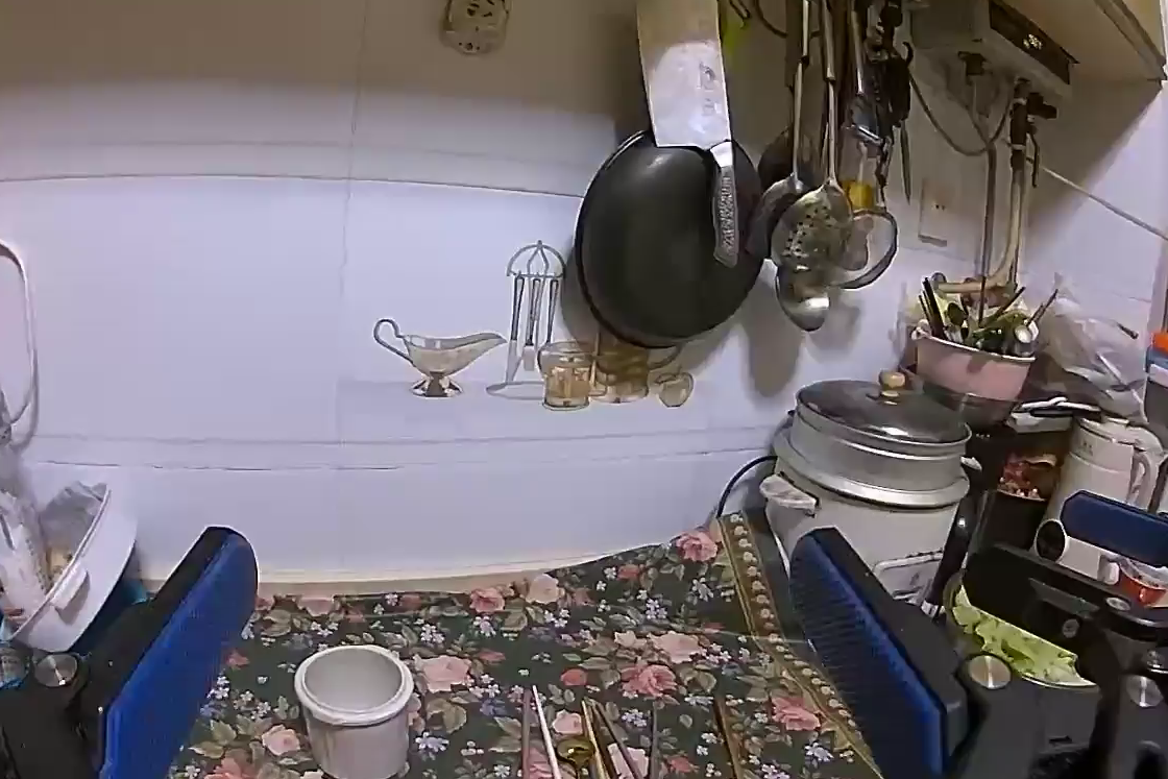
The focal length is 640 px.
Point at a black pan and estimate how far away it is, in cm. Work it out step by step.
Location: (652, 280)
Edge pixels: (580, 280), (710, 213)
Size in pixels = √((710 − 580)² + (280 − 213)²) = 146 px
Real size ≈ 14.7 cm
Distance = focal length × real size / size in pixels = 640 × 14.7 / 146 = 64.4 cm
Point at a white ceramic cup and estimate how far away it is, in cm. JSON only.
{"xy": [350, 689], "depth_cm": 46.5}
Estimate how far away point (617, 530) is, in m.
0.77
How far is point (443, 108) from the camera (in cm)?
59.1
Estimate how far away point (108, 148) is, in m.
0.50
